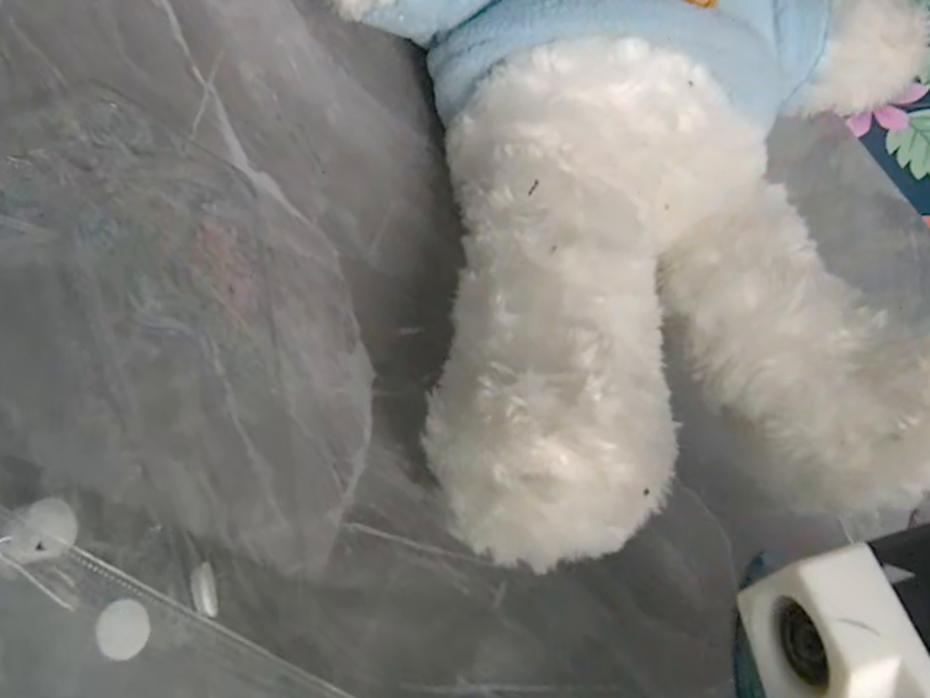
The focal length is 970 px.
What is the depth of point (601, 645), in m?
0.345
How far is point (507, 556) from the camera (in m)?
0.255
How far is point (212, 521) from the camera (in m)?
0.254
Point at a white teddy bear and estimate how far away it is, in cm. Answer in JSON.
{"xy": [623, 51], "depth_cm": 28.7}
